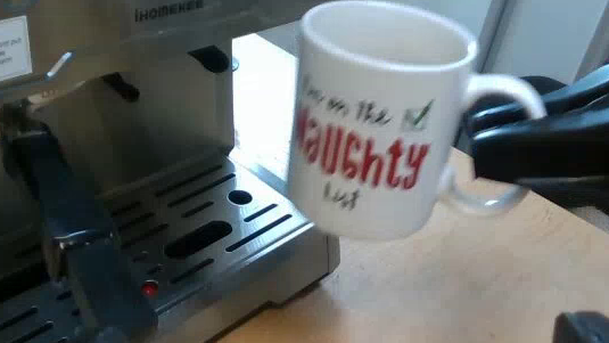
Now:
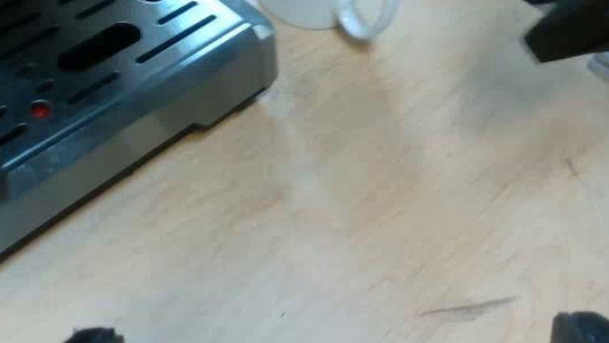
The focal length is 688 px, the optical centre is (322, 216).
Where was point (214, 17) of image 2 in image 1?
[290, 216]
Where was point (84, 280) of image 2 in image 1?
out of view
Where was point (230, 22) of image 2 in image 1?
[301, 220]
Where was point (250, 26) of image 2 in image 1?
[315, 225]
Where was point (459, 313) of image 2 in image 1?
out of view
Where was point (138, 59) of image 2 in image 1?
[228, 249]
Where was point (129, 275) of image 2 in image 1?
out of view
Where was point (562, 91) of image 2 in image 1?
[595, 283]
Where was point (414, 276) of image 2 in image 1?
out of view
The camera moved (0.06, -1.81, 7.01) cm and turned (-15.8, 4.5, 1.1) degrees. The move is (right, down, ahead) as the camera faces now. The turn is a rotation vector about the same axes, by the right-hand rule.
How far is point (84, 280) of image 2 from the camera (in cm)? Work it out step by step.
In image 1: out of view, so can't triangulate
Estimated depth ≈ 37.0 cm
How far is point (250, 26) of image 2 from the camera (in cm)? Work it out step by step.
In image 1: (315, 225)
Lens distortion: small
Without the rotation = (315, 225) rotated by (15.8, -4.5, -1.1) degrees = (258, 31)
Disparity in x = 258 − 250 = 8 px, too small to triangulate
Estimated depth ≈ 43.1 cm
